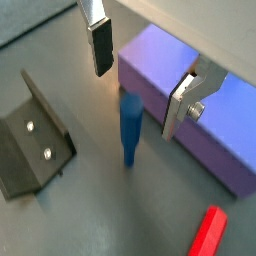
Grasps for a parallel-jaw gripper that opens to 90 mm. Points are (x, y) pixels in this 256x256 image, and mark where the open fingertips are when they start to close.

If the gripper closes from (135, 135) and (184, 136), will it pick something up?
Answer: No

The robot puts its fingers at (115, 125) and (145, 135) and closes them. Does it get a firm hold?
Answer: Yes

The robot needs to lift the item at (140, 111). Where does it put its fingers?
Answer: [[110, 126], [150, 129]]

